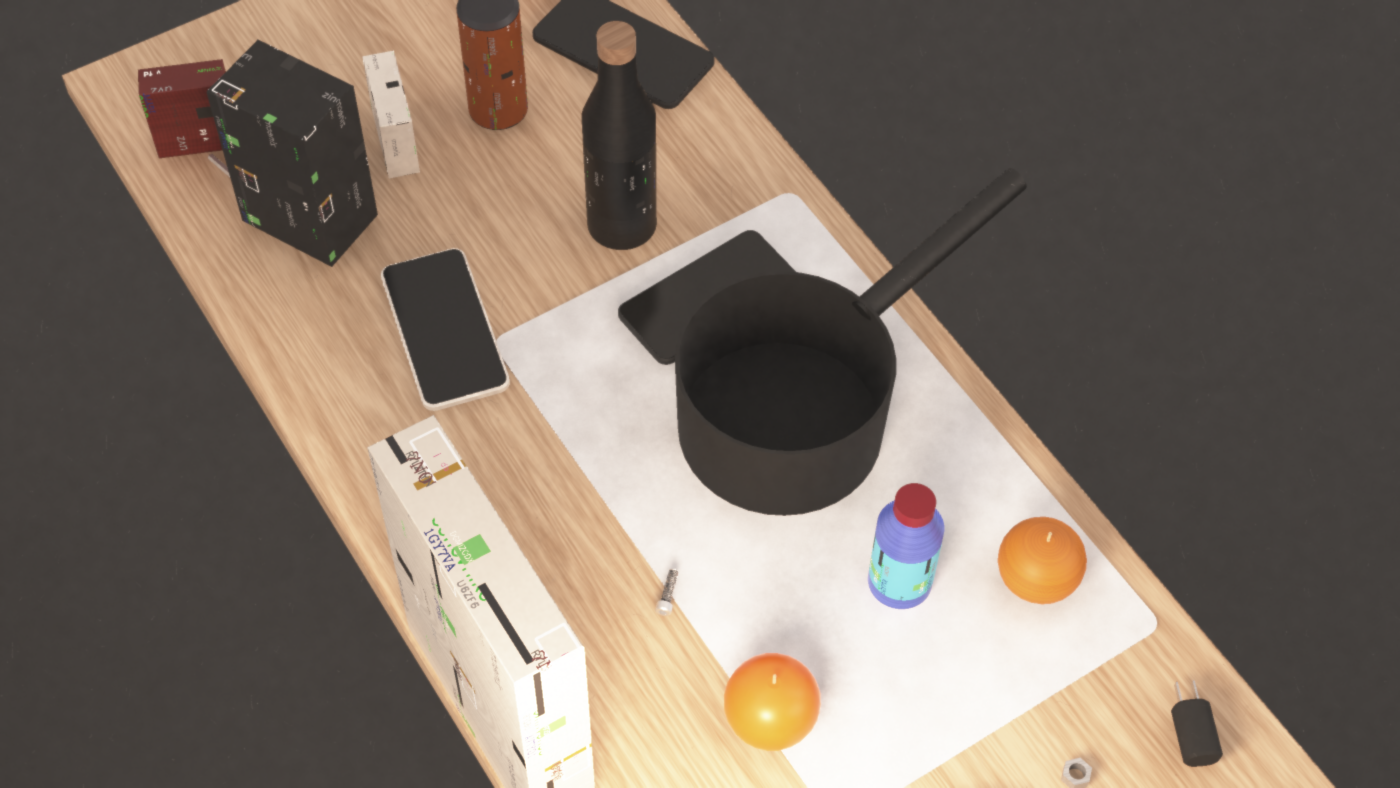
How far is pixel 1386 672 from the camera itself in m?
2.56

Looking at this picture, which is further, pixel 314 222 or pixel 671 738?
pixel 314 222

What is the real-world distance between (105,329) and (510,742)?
1.64 meters

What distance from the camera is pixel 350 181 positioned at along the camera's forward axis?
1.71 meters

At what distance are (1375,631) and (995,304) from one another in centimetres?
66.7

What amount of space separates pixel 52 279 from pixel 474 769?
961 mm

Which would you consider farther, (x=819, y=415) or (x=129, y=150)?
(x=129, y=150)

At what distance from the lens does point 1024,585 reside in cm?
153.8

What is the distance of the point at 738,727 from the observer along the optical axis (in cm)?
147.3

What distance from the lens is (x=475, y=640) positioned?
4.289 ft

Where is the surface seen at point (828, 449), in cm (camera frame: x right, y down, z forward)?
(9.6, 4.1, 153.9)

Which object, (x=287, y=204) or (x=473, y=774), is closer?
(x=287, y=204)

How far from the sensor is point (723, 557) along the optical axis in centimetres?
159.4

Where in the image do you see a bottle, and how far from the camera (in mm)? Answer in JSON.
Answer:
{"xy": [906, 548], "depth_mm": 1499}

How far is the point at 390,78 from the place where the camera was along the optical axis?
1772 mm

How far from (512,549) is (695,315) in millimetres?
362

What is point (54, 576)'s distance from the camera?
102.97 inches

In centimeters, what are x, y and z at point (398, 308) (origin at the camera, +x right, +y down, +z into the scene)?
(-25.0, -7.1, 171.3)

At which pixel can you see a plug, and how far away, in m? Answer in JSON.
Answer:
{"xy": [1196, 730], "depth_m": 1.494}
